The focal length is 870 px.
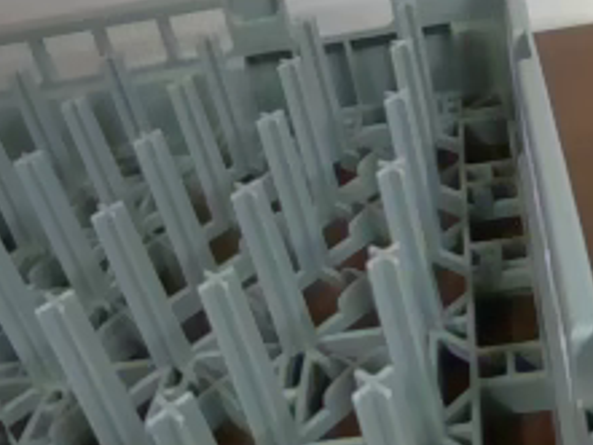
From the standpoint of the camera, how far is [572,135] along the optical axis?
1.534 feet

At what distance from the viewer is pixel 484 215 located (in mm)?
396

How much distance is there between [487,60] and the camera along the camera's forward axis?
18.42 inches

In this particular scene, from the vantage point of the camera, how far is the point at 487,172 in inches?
16.34
